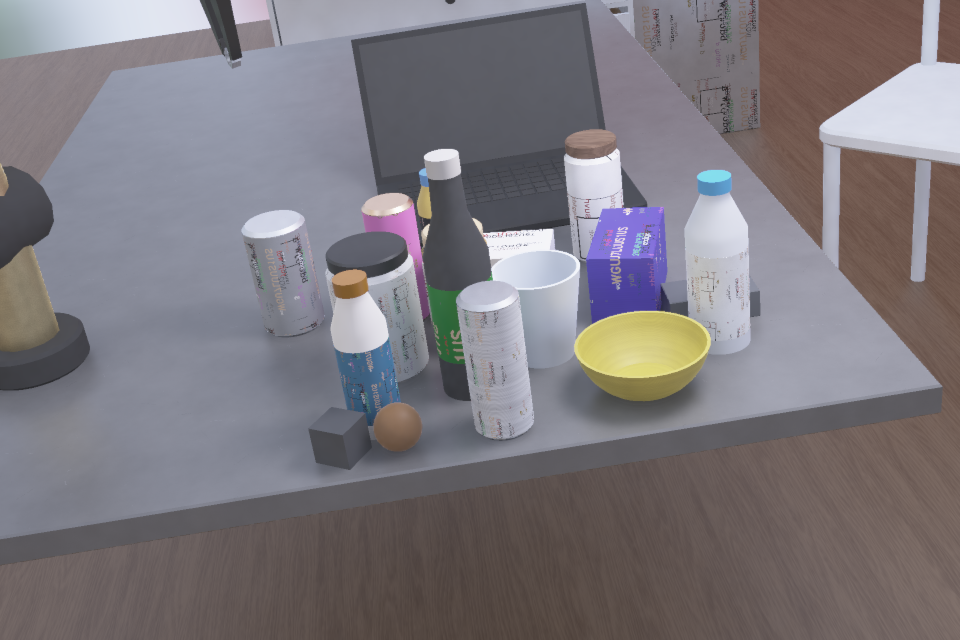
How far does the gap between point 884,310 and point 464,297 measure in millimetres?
1620

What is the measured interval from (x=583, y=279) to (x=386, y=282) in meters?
0.286

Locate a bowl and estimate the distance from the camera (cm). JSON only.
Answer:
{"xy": [643, 353], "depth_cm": 112.2}

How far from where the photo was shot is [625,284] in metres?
1.171

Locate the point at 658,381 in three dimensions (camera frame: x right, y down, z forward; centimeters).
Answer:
(15.3, 5.3, 102.2)

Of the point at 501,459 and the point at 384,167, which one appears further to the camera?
the point at 384,167

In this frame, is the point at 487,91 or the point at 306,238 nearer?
the point at 306,238

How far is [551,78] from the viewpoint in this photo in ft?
5.276

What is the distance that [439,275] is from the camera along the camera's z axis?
105.0 centimetres

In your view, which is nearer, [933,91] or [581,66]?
[581,66]

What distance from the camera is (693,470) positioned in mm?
1996

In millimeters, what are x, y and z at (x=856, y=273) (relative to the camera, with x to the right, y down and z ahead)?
(804, -99, 2545)

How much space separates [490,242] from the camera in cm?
123.7

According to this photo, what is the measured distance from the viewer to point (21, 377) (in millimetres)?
1226

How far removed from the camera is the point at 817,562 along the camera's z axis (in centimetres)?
175.8

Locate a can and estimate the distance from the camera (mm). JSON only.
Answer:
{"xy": [495, 359], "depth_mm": 998}

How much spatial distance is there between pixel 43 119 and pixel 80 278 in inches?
127.09

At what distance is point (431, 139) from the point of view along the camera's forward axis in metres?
1.602

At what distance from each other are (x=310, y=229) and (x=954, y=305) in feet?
4.727
